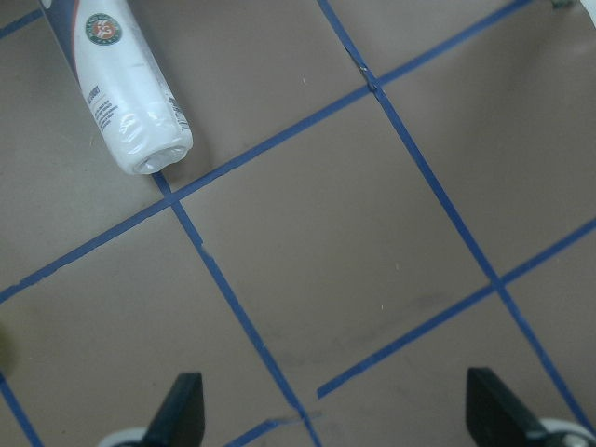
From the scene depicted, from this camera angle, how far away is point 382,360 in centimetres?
43.4

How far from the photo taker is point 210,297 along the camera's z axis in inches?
17.11

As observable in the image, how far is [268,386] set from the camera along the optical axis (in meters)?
0.431

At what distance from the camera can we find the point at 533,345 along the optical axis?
437 millimetres

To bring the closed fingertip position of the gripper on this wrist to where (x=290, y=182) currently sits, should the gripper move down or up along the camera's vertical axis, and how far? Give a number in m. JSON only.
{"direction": "up", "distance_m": 0.101}

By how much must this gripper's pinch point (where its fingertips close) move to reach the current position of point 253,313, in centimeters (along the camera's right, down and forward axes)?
(-5.8, 3.1, 27.4)

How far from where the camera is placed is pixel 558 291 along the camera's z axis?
44.1 cm

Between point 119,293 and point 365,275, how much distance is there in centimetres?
24.8

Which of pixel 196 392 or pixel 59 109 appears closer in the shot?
pixel 196 392

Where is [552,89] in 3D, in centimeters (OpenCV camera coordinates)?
(26.5, -14.2, 45.1)

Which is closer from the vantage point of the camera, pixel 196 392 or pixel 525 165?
pixel 196 392

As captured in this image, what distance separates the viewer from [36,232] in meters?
0.435

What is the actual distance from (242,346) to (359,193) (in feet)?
0.640

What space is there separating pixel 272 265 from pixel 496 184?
0.245 metres

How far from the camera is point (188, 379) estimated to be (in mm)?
141

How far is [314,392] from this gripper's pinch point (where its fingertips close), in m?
0.292

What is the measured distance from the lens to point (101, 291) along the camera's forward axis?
43.3 cm

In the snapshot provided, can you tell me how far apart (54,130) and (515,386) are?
535 millimetres

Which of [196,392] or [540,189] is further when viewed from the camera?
[540,189]

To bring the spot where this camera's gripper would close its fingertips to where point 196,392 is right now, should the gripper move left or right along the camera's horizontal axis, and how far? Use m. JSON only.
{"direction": "left", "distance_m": 0.045}

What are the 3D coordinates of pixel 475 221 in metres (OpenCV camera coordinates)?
(0.181, -0.004, 0.443)

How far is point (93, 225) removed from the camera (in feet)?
1.430

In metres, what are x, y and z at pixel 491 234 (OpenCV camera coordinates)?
(0.197, 0.009, 0.443)

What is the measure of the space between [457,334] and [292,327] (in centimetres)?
16.7

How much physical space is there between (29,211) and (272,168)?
0.818ft
